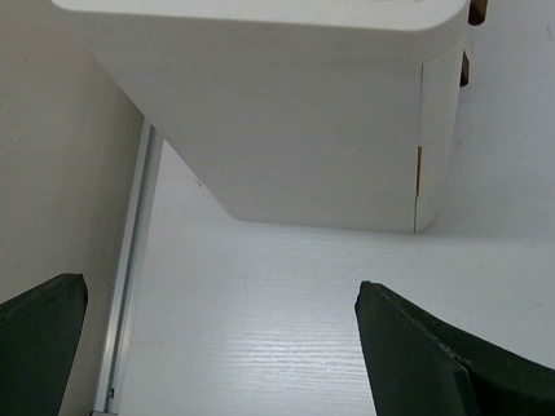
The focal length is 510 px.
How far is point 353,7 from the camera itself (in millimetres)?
215

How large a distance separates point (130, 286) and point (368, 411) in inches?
9.77

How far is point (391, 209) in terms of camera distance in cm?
39.1

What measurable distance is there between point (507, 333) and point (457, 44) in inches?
9.91

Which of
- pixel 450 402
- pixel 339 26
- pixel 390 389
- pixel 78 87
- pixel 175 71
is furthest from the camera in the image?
pixel 78 87

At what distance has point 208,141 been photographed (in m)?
0.333

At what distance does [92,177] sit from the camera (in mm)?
505

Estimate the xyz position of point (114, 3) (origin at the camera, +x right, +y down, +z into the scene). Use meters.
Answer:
(-0.074, -0.093, 0.229)

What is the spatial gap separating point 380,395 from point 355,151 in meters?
0.209

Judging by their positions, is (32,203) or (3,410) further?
(32,203)

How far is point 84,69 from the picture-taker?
1.644 ft

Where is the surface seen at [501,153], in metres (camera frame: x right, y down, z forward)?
(0.188, -0.046, 0.444)

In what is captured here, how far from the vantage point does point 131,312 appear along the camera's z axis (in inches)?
18.56

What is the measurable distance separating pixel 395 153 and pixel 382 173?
0.031 meters

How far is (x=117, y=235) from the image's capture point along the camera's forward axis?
21.29 inches

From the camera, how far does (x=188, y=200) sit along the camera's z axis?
0.495 metres

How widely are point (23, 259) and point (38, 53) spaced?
18.2cm

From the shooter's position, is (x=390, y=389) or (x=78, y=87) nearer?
(x=390, y=389)

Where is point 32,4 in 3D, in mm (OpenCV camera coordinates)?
(-214, -179, 435)

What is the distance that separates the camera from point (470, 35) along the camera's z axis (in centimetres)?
49.3

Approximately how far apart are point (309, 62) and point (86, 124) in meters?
0.330

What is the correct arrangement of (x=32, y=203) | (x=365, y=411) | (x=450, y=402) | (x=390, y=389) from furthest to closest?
(x=32, y=203)
(x=365, y=411)
(x=390, y=389)
(x=450, y=402)

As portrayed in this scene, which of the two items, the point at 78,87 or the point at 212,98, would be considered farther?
the point at 78,87
